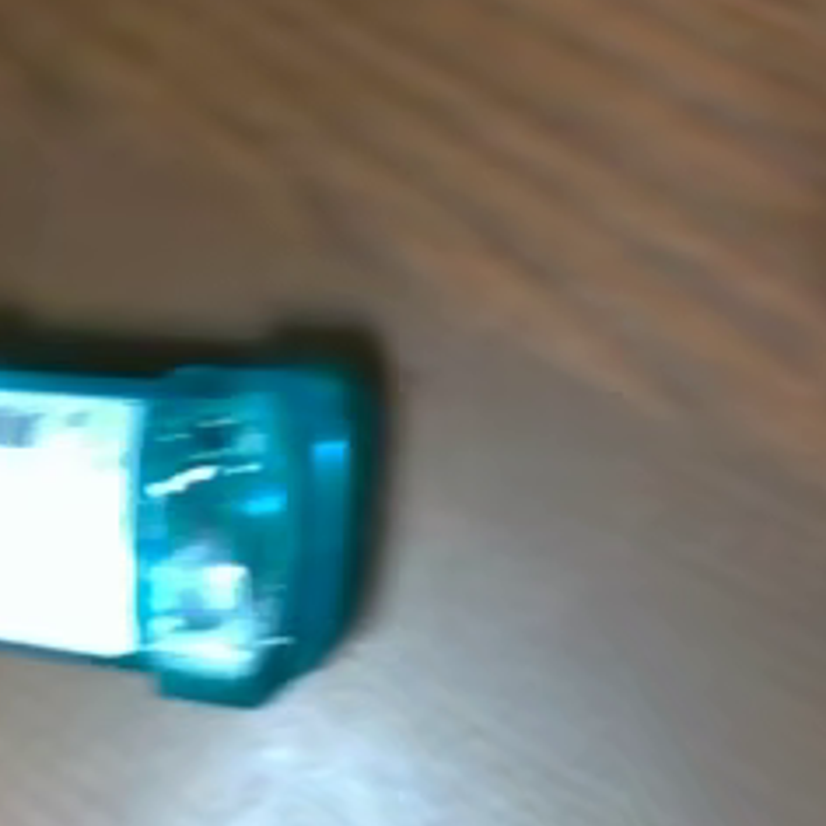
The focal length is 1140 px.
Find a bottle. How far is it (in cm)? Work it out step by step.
Position in the image: (99, 519)
Endpoints: (13, 644), (18, 371)
Span in pixels = √((18 - 13)² + (644 - 371)²) = 273 px
True span ≈ 6.3 cm
Depth = focal length · true span / span in pixels = 1140 · 6.3 / 273 = 26.3 cm
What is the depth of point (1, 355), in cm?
29.6
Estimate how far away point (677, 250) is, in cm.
24.0
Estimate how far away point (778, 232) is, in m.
0.234
